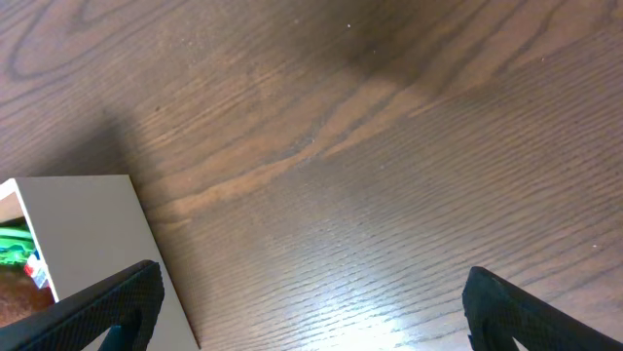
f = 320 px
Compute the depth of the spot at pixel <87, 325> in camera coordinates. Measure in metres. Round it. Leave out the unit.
0.07
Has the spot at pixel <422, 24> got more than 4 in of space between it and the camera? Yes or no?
Yes
